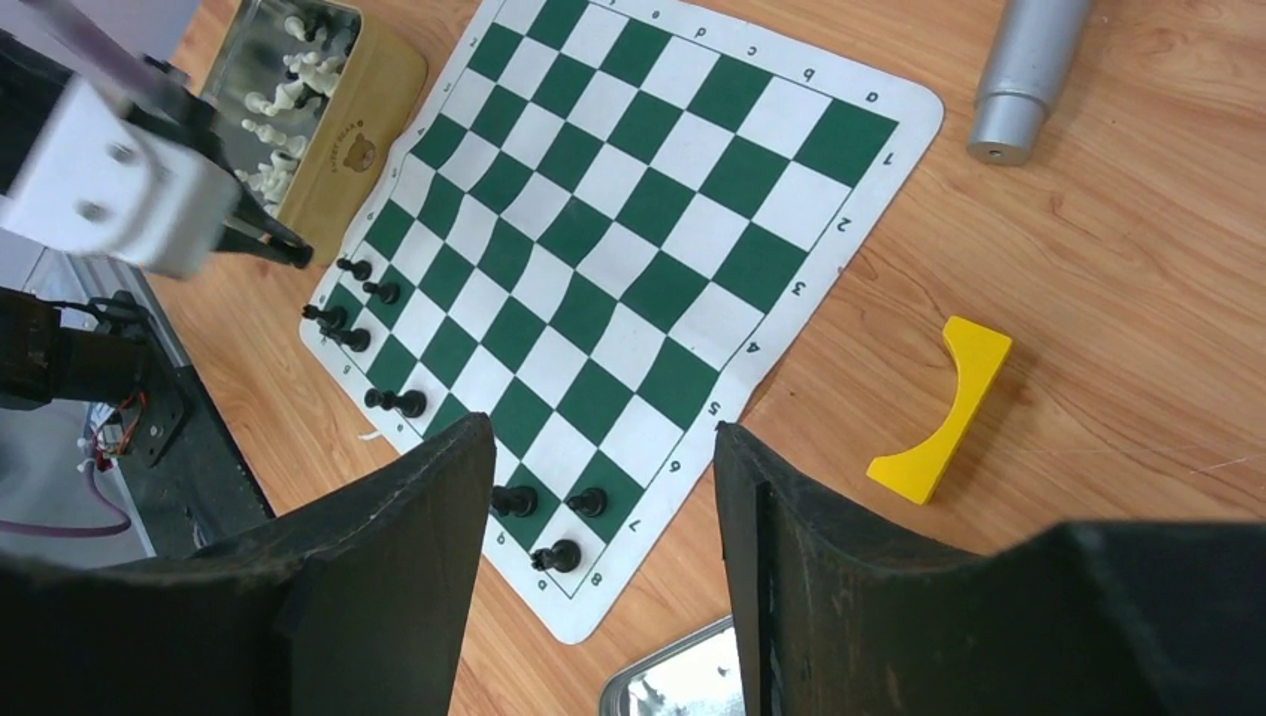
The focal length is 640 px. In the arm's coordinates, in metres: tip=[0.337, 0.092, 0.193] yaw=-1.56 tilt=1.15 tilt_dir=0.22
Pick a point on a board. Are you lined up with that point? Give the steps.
Board: at (653, 163)
Where the gripper would land, going straight down: (780, 467)
Offset right in the picture ≈ -0.062 m
Offset up in the picture ≈ 0.175 m
Picture right, in the arm's axes = (cos(yaw), sin(yaw)) = (cos(-1.56), sin(-1.56)) = (0.011, -1.000)
Picture up, in the arm's axes = (-sin(yaw), cos(yaw)) = (1.000, 0.011)
Move = offset right · picture right + offset up · picture up = -0.062 · (0.011, -1.000) + 0.175 · (1.000, 0.011) = (0.174, 0.064) m
Target = tip + move = (0.337, 0.092) + (0.174, 0.064) = (0.511, 0.156) m
Length of the move = √(0.174² + 0.064²) = 0.185 m
Lined up (within 0.02 m)? 0.185 ≥ 0.02, so no
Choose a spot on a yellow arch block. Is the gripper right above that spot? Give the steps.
Yellow arch block: at (908, 473)
Where the gripper would land, going straight down: (780, 467)
Offset right in the picture ≈ 0.058 m
Offset up in the picture ≈ -0.006 m
Picture right, in the arm's axes = (cos(yaw), sin(yaw)) = (cos(-1.56), sin(-1.56)) = (0.011, -1.000)
Picture up, in the arm's axes = (-sin(yaw), cos(yaw)) = (1.000, 0.011)
Move = offset right · picture right + offset up · picture up = 0.058 · (0.011, -1.000) + (-0.006) · (1.000, 0.011) = (-0.005, -0.058) m
Target = tip + move = (0.337, 0.092) + (-0.005, -0.058) = (0.332, 0.034) m
Length of the move = √((-0.005)² + (-0.058)²) = 0.058 m
Lined up (within 0.02 m)? 0.058 ≥ 0.02, so no
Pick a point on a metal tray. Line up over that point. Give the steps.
Metal tray: at (683, 682)
Where the gripper would land, going straight down: (780, 467)
Offset right in the picture ≈ -0.052 m
Offset up in the picture ≈ -0.100 m
Picture right, in the arm's axes = (cos(yaw), sin(yaw)) = (cos(-1.56), sin(-1.56)) = (0.011, -1.000)
Picture up, in the arm's axes = (-sin(yaw), cos(yaw)) = (1.000, 0.011)
Move = offset right · picture right + offset up · picture up = -0.052 · (0.011, -1.000) + (-0.100) · (1.000, 0.011) = (-0.101, 0.051) m
Target = tip + move = (0.337, 0.092) + (-0.101, 0.051) = (0.236, 0.143) m
Length of the move = √((-0.101)² + 0.051²) = 0.113 m
Lined up before the move (within 0.02 m)? 0.113 ≥ 0.02, so no
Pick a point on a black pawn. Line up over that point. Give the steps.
Black pawn: at (560, 558)
Where the gripper would land, going straight down: (780, 467)
Offset right in the picture ≈ -0.118 m
Offset up in the picture ≈ -0.045 m
Picture right, in the arm's axes = (cos(yaw), sin(yaw)) = (cos(-1.56), sin(-1.56)) = (0.011, -1.000)
Picture up, in the arm's axes = (-sin(yaw), cos(yaw)) = (1.000, 0.011)
Move = offset right · picture right + offset up · picture up = -0.118 · (0.011, -1.000) + (-0.045) · (1.000, 0.011) = (-0.046, 0.118) m
Target = tip + move = (0.337, 0.092) + (-0.046, 0.118) = (0.291, 0.210) m
Length of the move = √((-0.046)² + 0.118²) = 0.127 m
Lined up before the move (within 0.02 m)? 0.127 ≥ 0.02, so no
